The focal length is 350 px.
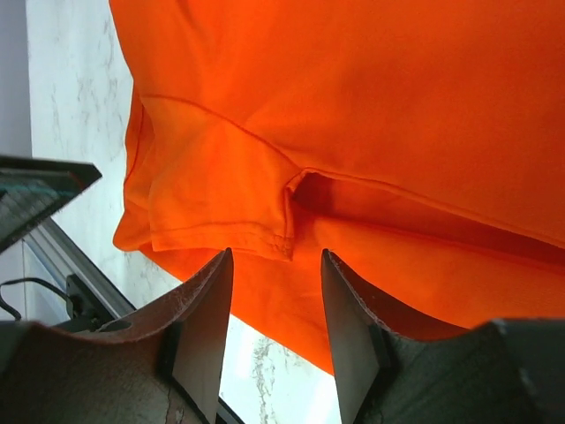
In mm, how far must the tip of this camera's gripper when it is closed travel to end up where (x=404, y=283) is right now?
69

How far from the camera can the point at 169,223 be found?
27.1 centimetres

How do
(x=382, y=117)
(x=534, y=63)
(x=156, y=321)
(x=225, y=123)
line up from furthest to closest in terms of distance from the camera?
1. (x=225, y=123)
2. (x=382, y=117)
3. (x=534, y=63)
4. (x=156, y=321)

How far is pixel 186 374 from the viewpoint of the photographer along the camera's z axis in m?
0.08

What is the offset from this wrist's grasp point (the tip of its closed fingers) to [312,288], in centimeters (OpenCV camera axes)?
(2.1, 2.5, 6.0)

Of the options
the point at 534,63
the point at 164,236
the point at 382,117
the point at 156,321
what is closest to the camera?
the point at 156,321

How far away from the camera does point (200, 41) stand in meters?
0.22

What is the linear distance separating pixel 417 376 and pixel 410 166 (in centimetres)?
12.0

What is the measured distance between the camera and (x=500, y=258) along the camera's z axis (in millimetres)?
145

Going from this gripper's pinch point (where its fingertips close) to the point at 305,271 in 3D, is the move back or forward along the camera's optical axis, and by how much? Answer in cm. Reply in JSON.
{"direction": "forward", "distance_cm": 6.1}

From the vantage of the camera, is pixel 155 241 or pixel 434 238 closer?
pixel 434 238

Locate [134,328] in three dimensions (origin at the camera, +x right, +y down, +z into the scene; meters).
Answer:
(-0.030, 0.024, 0.071)

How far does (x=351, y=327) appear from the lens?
86 millimetres

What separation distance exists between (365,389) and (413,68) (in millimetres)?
132

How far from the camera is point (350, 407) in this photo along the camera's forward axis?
88 millimetres

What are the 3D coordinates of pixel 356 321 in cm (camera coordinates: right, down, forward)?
(1.8, 2.6, 8.1)

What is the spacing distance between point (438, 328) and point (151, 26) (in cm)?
25.7

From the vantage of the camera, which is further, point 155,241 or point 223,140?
point 155,241

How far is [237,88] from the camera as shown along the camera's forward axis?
205mm

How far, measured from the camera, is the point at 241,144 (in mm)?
207

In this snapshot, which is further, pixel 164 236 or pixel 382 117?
pixel 164 236

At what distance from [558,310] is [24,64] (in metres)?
0.64

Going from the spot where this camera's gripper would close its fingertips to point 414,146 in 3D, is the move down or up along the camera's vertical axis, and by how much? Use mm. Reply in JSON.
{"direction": "up", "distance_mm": 51}

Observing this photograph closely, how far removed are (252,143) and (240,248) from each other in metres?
0.07

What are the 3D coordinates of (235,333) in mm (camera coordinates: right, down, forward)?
(-37, 98, 279)

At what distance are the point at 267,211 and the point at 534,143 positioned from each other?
128mm

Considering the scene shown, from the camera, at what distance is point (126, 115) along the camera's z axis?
1.088 ft
